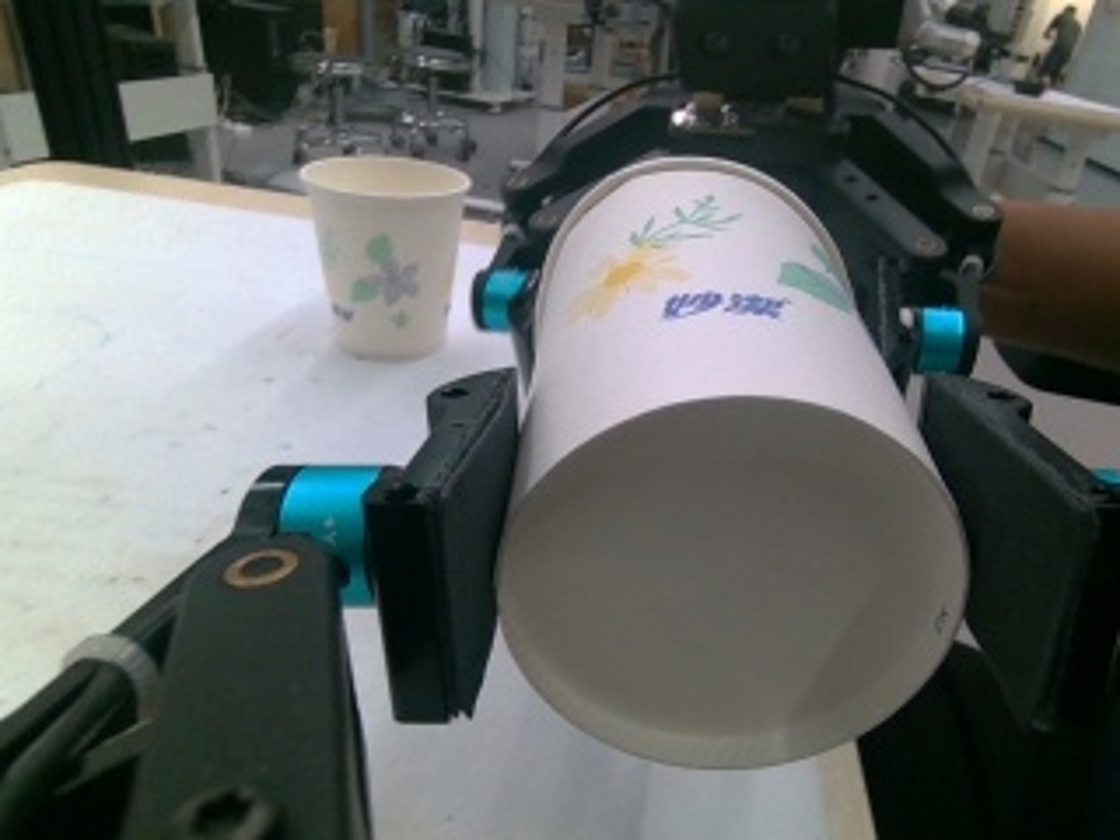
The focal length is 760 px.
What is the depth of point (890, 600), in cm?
8.4
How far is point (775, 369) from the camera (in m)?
0.080
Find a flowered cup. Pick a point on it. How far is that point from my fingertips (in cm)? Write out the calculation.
Where the fingertips would meet: at (716, 469), depth ≈ 11.4 cm
Flowered cup: at (383, 257), depth ≈ 33.0 cm
Ahead = object depth - fingertip depth = 33.0 - 11.4 = 21.6 cm
Right of the fingertips ≈ -12.6 cm
Down from the fingertips ≈ -7.8 cm
Straight-line distance = √(ahead² + right² + down²) = √(21.6² + (-12.6)² + (-7.8)²) = 26.2 cm
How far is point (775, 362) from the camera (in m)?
0.081
